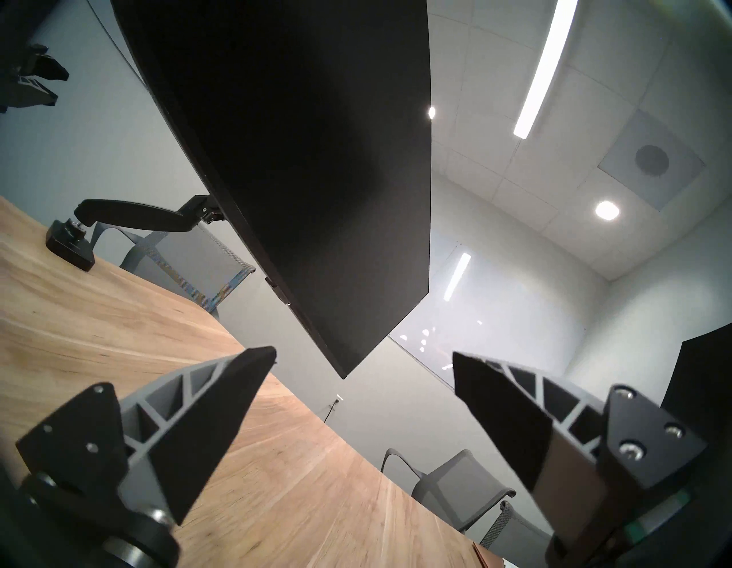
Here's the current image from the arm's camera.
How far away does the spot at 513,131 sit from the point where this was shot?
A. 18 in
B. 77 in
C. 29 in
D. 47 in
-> B. 77 in
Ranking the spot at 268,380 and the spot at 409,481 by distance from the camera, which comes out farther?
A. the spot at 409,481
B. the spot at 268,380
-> A. the spot at 409,481
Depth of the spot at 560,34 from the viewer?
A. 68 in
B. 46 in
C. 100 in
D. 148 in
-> B. 46 in
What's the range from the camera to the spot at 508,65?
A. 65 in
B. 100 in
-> A. 65 in
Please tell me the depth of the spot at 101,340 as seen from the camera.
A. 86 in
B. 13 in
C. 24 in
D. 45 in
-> B. 13 in
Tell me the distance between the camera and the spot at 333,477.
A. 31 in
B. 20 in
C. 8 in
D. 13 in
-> B. 20 in
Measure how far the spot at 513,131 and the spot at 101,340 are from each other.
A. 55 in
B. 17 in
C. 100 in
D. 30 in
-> C. 100 in
